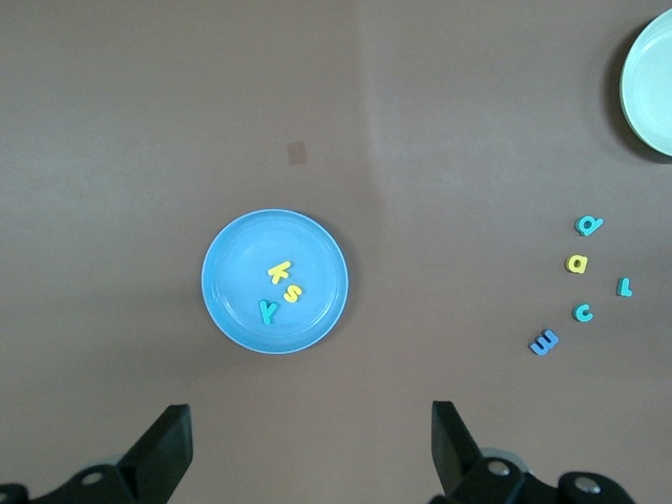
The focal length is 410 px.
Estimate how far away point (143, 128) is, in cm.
55.0
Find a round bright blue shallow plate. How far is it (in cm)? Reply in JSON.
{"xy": [265, 238], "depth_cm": 56.1}
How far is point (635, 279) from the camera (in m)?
0.575
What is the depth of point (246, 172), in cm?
55.7
